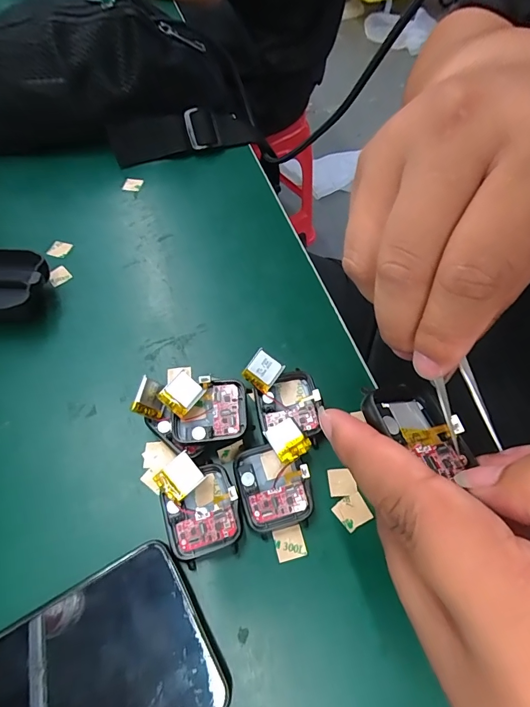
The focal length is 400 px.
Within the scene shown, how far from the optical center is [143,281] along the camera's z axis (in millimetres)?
298

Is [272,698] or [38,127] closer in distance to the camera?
[272,698]

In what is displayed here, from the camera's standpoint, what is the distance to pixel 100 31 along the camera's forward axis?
0.339 metres

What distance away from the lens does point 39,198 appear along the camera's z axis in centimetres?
34.3

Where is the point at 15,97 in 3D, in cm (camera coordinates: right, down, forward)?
(-21.6, -22.2, 34.2)

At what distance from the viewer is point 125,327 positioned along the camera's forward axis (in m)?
0.277

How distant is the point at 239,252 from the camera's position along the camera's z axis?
0.316m

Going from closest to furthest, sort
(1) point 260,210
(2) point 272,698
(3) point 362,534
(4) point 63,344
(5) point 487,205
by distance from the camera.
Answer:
(5) point 487,205
(2) point 272,698
(3) point 362,534
(4) point 63,344
(1) point 260,210

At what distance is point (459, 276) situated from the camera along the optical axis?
0.388ft

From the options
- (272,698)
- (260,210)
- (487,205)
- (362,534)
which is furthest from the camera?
(260,210)

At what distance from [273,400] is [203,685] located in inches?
5.42

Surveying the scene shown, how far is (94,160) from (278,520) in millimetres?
357

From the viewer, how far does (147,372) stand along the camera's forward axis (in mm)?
260

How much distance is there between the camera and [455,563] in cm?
9.2

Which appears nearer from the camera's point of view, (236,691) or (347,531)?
(236,691)

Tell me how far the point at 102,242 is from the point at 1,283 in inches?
3.06

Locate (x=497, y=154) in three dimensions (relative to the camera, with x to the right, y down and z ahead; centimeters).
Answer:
(6.6, -5.7, 11.3)

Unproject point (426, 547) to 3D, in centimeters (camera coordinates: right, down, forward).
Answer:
(4.0, 4.8, 9.8)

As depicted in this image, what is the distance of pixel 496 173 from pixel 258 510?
181mm

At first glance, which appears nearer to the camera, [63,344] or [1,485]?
[1,485]

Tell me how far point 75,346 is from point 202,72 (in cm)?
32.0

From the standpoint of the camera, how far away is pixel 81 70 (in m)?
0.339

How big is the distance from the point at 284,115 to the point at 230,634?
100.1 centimetres
